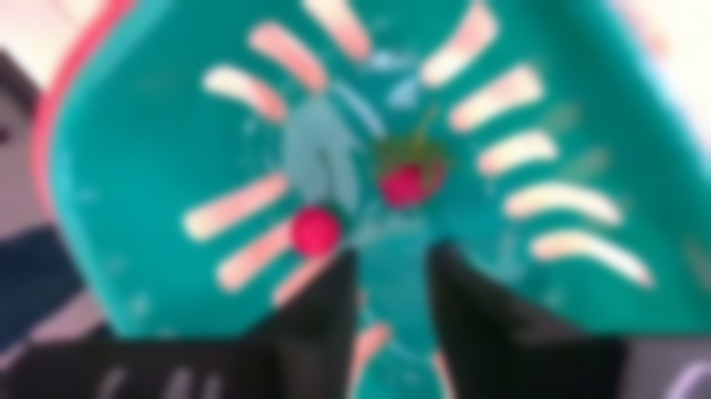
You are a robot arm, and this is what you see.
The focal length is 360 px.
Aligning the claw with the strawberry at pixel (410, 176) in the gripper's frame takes 1.1 cm right and 0.9 cm up.
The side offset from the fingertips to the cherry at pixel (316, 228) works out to 3.4 cm left.
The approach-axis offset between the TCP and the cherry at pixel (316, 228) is 7.2 cm.
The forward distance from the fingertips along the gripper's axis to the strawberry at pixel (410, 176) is 5.9 cm.
